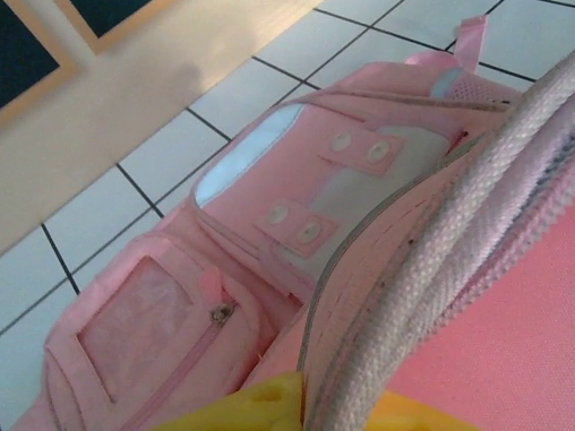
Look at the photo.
How far back from the lens is the backpack at 282,187? Report lengths in meters. A rough figure will do.
Answer:
0.29 m
Give me the range from the camera to point 363,62. Report lengths in meters. A rough figure will do.
Answer:
0.46 m
Which of these two is further from the camera: point 194,149, point 155,236?
Answer:
point 194,149
Distance of point 73,2 from the lens? Report lengths in meters. A rough figure will do.
Answer:
0.41 m
Tell which is farther away: point 291,92 or point 436,260.
Answer:
point 291,92
Find the depth of point 488,380. Report lengths in meters. A rough figure will do.
Answer:
0.14 m
